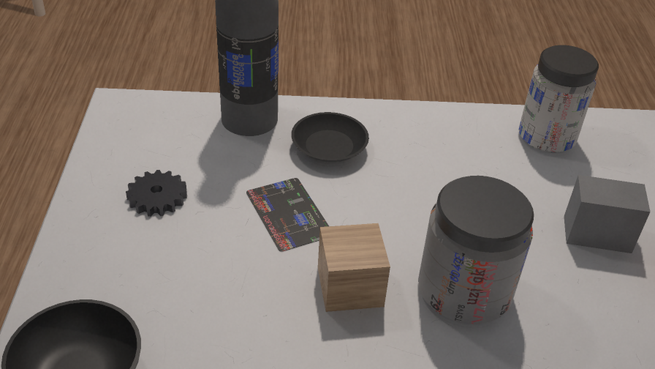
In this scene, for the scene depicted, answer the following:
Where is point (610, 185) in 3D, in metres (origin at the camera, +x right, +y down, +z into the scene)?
(0.253, 0.001, 0.695)

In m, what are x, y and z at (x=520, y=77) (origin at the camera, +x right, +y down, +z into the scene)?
(0.504, -0.277, 2.029)

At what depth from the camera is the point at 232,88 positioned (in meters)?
0.77

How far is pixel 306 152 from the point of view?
2.512 ft

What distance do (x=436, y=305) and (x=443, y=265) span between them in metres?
0.05

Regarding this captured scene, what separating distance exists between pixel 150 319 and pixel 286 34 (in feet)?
5.24

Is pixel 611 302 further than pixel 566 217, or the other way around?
pixel 566 217

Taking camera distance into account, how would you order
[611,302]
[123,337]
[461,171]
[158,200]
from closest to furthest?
[123,337]
[611,302]
[158,200]
[461,171]

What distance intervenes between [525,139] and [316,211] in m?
0.24

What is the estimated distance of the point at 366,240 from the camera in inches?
24.94

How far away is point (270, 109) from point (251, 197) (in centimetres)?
10.9

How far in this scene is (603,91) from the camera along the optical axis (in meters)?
2.00

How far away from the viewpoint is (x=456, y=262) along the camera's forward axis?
591mm

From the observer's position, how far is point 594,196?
0.68 m

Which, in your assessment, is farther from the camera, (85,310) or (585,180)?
(585,180)

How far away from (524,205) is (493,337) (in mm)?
112

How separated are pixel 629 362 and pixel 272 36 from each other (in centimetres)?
42.5

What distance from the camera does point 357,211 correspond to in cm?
73.0

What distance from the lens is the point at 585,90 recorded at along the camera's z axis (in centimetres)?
75.8

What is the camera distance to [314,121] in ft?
2.67

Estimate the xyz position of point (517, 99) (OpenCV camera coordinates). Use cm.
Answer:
(47.8, -21.2, 195.4)

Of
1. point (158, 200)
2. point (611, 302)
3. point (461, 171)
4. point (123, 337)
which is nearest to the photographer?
point (123, 337)

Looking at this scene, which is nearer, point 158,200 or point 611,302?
point 611,302
